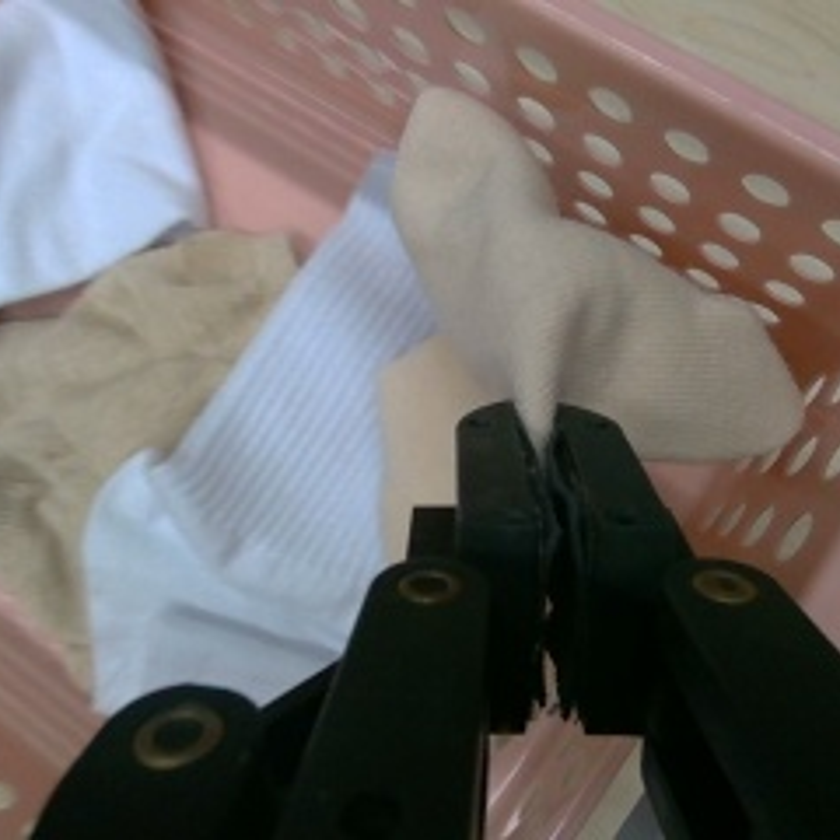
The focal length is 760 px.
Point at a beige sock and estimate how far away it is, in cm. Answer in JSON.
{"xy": [575, 323], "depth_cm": 11.8}
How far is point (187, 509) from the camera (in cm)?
16.6
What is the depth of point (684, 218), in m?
0.150
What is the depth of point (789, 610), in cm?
6.7
